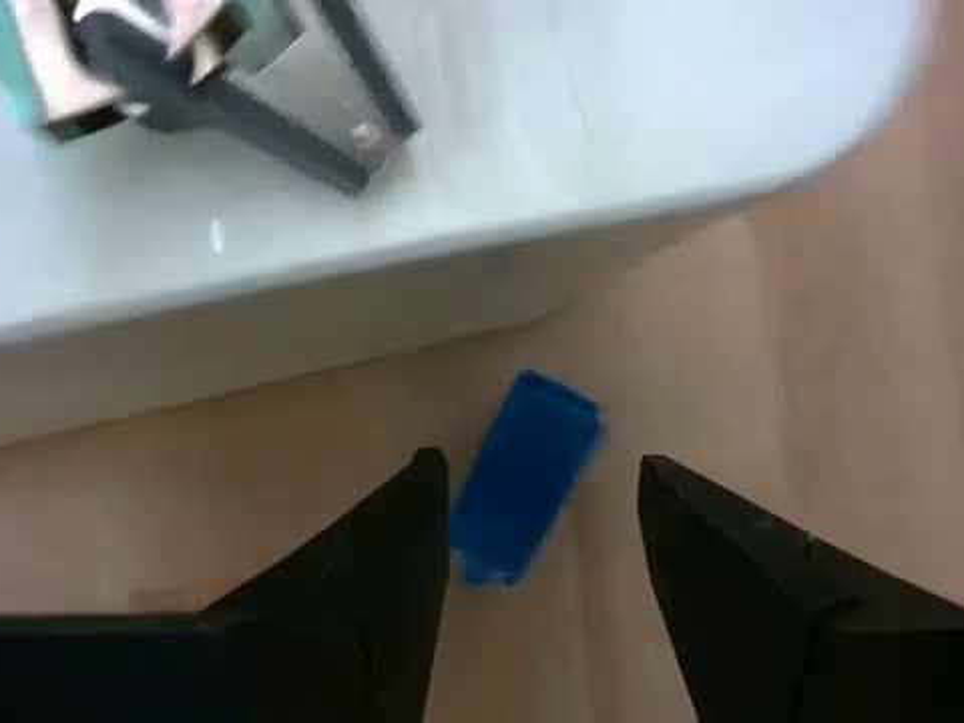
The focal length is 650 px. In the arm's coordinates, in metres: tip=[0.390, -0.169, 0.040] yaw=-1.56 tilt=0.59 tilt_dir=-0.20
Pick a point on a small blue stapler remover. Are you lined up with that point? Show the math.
Small blue stapler remover: at (523, 476)
Going straight down, the gripper lands at: (518, 489)
Gap right in the picture ~ 0.001 m
Gap up in the picture ~ 0.003 m
Picture right, in the arm's axes = (cos(yaw), sin(yaw)) = (cos(-1.56), sin(-1.56)) = (0.011, -1.000)
Picture up, in the arm's axes = (-sin(yaw), cos(yaw)) = (1.000, 0.011)
Move = gap right * picture right + gap up * picture up = 0.001 * (0.011, -1.000) + 0.003 * (1.000, 0.011) = (0.003, -0.001) m
Target = tip + move = (0.390, -0.169) + (0.003, -0.001) = (0.393, -0.170) m
Distance to move = sqrt(0.003**2 + (-0.001)**2) = 0.003 m
Lined up (within 0.02 m)? 0.003 < 0.02, so yes
